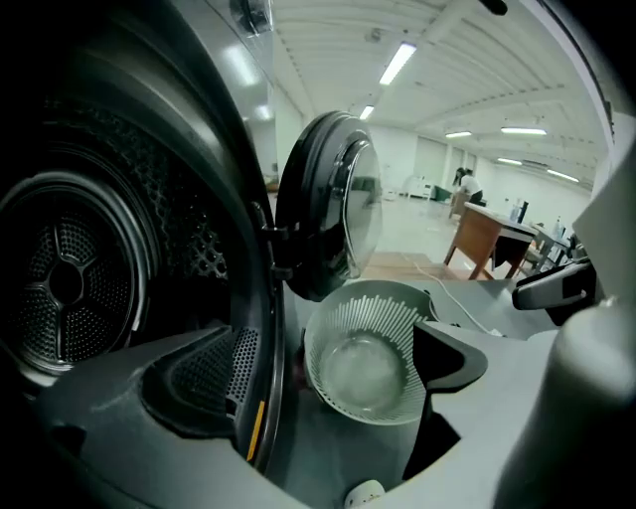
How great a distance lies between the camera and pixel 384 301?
43.2 cm

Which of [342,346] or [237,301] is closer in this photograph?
[237,301]

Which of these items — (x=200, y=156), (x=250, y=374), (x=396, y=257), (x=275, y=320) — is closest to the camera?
(x=200, y=156)

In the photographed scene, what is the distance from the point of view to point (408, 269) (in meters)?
1.10

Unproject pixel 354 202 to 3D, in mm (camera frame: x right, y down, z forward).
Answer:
(55, -92, 251)

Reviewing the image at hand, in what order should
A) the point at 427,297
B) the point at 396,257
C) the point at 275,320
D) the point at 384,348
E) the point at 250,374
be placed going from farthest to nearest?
the point at 396,257 > the point at 384,348 > the point at 427,297 > the point at 275,320 > the point at 250,374

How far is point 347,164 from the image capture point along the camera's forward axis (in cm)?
22.0

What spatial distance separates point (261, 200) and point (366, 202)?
0.720 ft

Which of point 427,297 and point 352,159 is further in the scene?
point 427,297

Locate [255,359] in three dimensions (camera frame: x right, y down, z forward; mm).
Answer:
(-107, 168, 202)

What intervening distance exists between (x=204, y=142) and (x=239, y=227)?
8.8 centimetres

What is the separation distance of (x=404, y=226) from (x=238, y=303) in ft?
9.58

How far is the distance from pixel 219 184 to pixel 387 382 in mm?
646

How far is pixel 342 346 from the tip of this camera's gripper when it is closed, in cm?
49.8

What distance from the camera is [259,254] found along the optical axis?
194 mm

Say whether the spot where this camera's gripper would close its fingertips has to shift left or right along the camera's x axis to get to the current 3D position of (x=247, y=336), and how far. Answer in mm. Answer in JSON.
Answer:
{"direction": "left", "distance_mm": 132}

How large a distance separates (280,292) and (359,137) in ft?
1.11

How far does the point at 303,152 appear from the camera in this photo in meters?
0.18

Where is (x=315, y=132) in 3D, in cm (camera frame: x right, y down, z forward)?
(-1.0, -17.4, 17.9)

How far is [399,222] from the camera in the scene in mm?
2724

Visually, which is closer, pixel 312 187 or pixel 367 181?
pixel 312 187

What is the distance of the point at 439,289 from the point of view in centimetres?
74.9

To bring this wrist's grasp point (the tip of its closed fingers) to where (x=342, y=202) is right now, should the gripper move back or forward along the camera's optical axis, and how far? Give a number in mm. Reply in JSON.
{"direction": "forward", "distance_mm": 118}

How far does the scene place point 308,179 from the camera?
0.18m

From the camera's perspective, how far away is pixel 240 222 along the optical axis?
0.15 m

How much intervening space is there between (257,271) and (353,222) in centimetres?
17.7

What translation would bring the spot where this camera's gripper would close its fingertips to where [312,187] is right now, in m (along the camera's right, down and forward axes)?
(-0.021, -0.142, 0.077)
